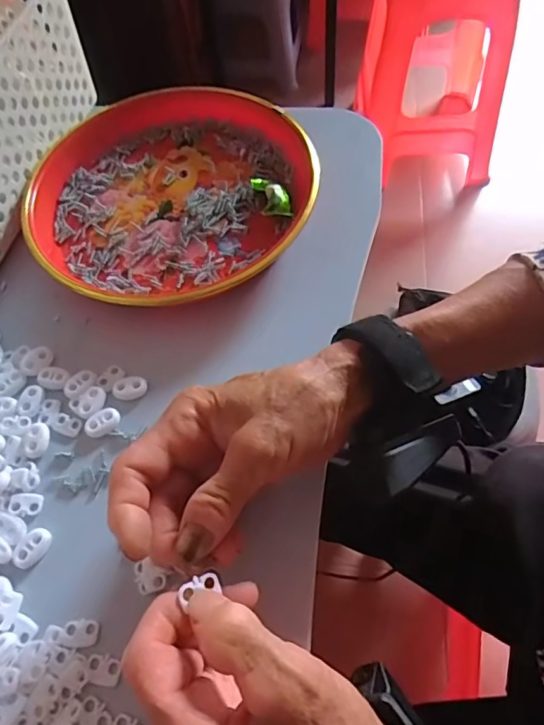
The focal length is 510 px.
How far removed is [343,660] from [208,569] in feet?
2.56

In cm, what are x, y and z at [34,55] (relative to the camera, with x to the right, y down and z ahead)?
(-17.8, -23.0, 37.9)

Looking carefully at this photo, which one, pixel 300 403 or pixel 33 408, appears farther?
pixel 33 408

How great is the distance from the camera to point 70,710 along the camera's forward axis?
0.24 meters

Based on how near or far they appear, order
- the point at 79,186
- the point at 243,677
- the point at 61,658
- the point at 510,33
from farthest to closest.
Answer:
the point at 510,33 → the point at 79,186 → the point at 61,658 → the point at 243,677

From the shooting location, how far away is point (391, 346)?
0.25 m

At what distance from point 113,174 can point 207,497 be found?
316 mm

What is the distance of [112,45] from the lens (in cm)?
190.1

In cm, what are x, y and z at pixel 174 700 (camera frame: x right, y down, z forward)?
(-3.5, 12.3, 18.5)

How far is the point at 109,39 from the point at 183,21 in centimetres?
33.6

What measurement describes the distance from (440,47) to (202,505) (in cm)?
174.0

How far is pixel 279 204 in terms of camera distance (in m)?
0.38

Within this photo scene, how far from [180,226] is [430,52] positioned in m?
1.56

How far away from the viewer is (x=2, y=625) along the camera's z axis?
26.0 cm

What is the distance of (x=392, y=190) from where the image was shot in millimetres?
1377

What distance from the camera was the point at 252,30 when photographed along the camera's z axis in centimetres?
168.0

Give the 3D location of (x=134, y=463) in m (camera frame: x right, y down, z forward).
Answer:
(-0.063, 0.046, 0.232)

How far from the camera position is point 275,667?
182 mm

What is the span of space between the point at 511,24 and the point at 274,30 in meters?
0.81

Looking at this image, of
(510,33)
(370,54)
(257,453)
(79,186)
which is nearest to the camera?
(257,453)

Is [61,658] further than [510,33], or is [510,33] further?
[510,33]

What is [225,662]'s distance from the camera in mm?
186

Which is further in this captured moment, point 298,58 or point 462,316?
point 298,58
